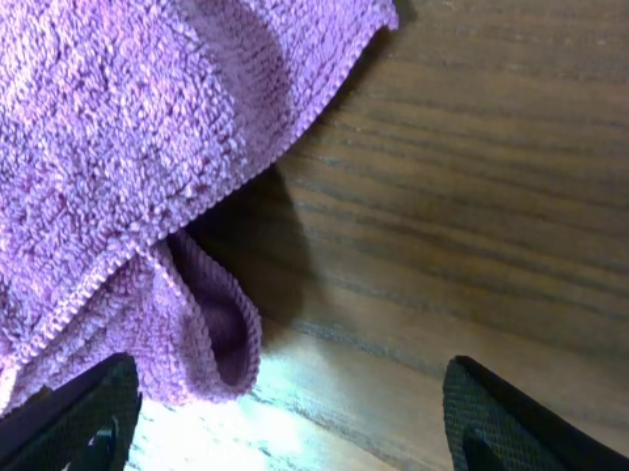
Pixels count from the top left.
- pointing at the purple cloth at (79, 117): required horizontal and vertical move
1: 0.05 m right and 0.05 m up
2: 0.05 m left and 0.05 m up
3: 0.05 m right and 0.05 m down
4: 0.05 m left and 0.05 m down
- 2: 0.05 m left and 0.05 m up
- In gripper-forward terms, how far away is the purple cloth from the tips? Roughly is fine.
- 0.03 m.
